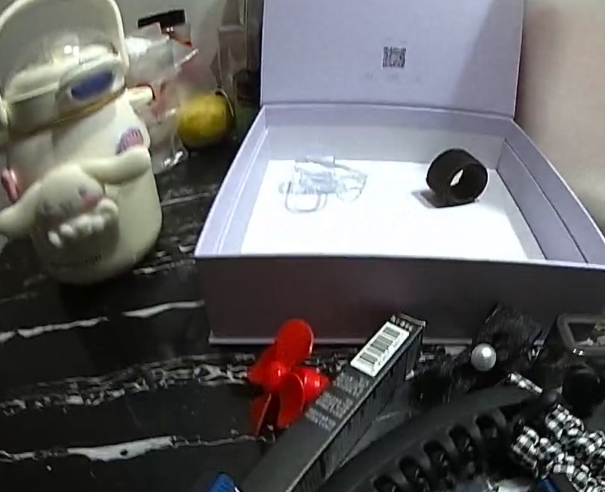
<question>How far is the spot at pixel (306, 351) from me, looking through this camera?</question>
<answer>19.2 centimetres</answer>
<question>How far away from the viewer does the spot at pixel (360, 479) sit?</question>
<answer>15.5 centimetres</answer>
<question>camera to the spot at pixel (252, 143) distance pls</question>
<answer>34.9 centimetres</answer>
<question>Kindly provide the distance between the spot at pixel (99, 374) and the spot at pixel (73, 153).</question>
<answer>12.5 centimetres</answer>
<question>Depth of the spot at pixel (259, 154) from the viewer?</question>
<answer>37.2 centimetres</answer>
